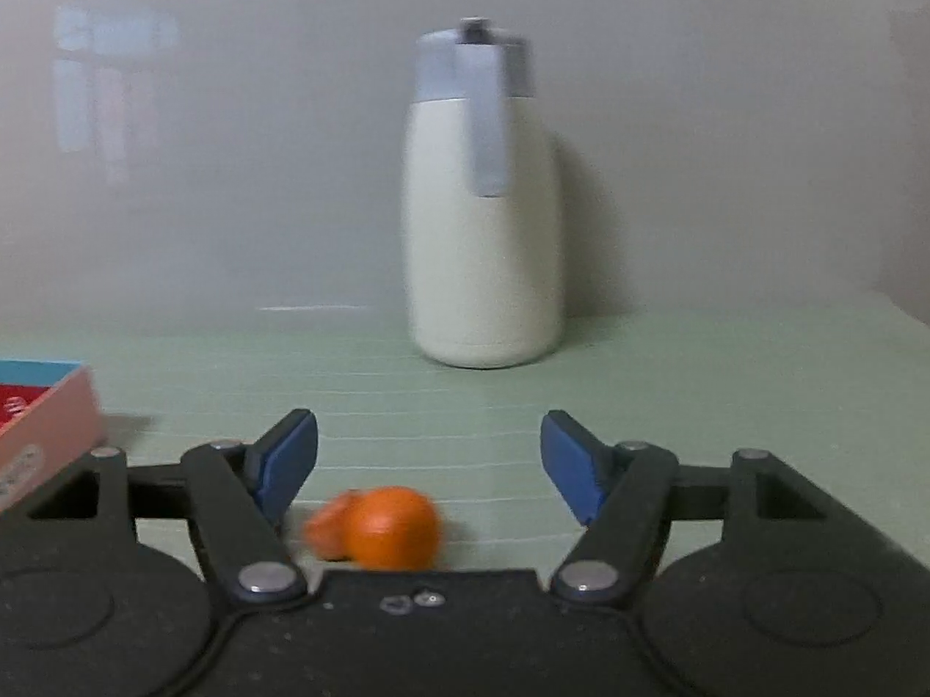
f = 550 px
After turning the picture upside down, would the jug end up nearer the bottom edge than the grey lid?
no
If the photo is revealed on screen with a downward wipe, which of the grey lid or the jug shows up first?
the grey lid
